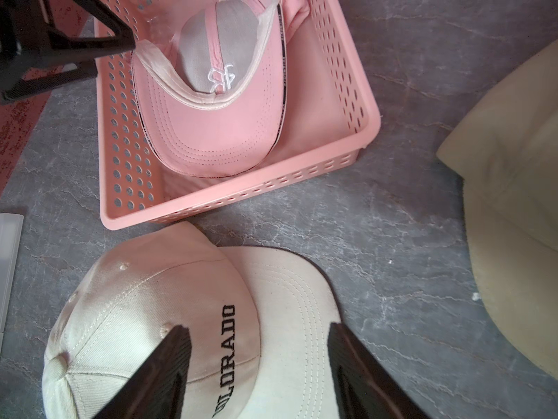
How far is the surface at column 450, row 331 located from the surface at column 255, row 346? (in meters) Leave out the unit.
0.166
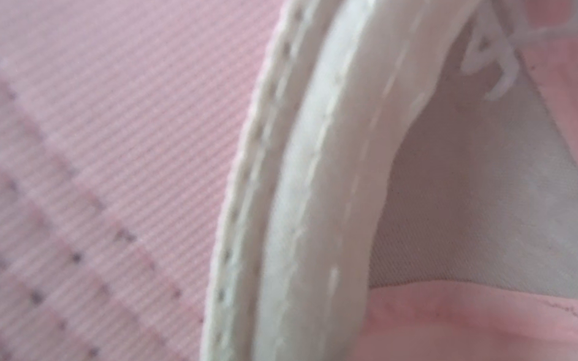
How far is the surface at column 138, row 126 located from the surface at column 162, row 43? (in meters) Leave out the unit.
0.011
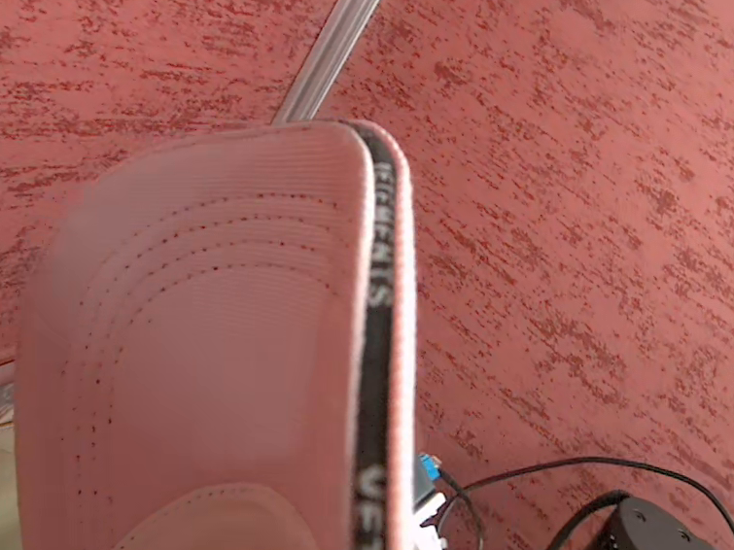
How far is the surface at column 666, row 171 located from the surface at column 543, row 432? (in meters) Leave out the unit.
0.321
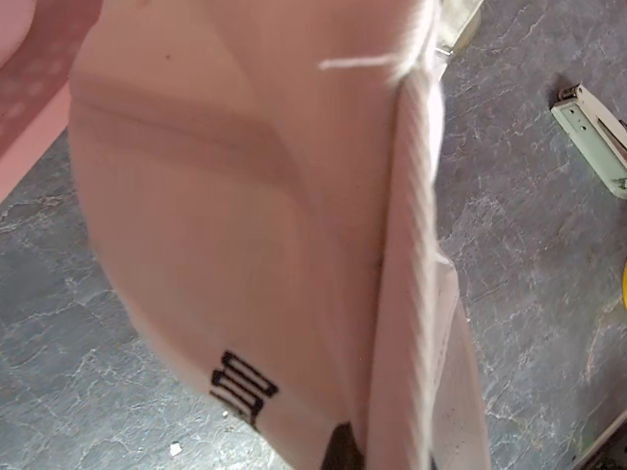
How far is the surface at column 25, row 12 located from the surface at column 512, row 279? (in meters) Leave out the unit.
0.438
